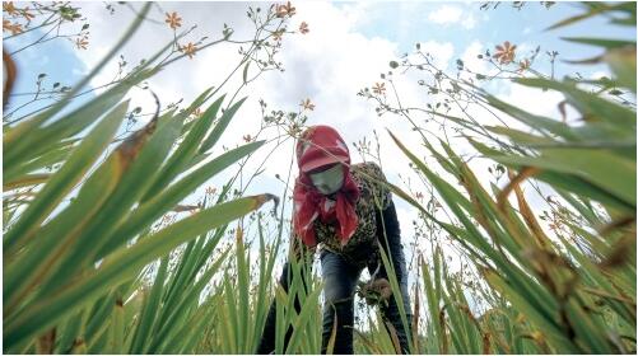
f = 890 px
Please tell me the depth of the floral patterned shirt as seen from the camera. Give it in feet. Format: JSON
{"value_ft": 11.4}
